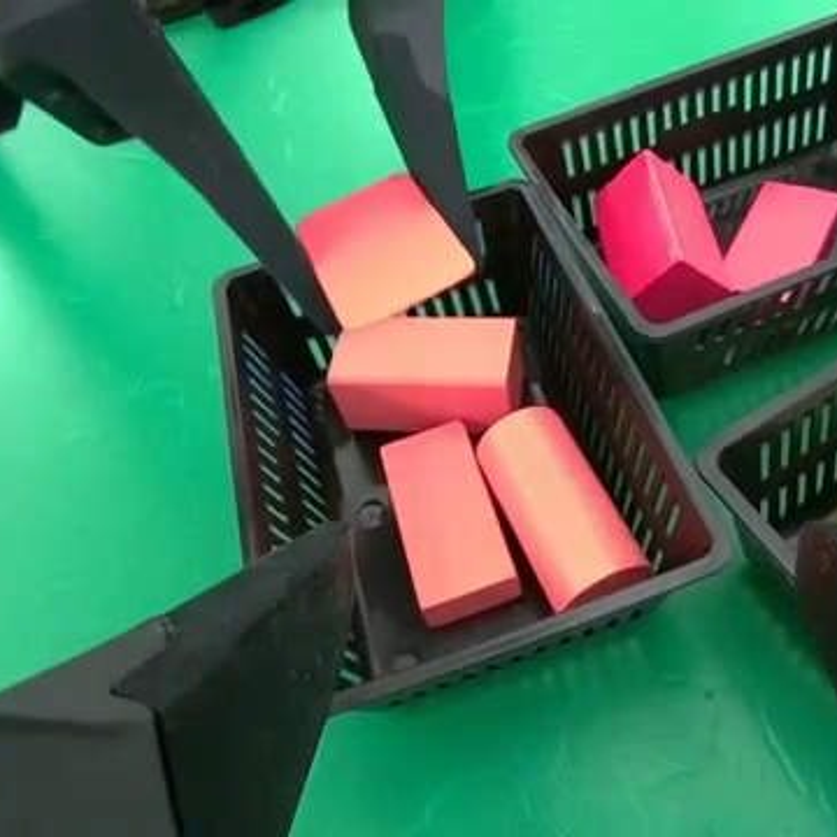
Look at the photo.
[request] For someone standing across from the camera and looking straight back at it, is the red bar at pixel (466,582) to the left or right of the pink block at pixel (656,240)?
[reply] right
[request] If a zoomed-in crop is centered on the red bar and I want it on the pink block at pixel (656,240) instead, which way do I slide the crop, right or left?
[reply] right
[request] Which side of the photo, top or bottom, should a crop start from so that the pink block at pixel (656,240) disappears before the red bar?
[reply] top
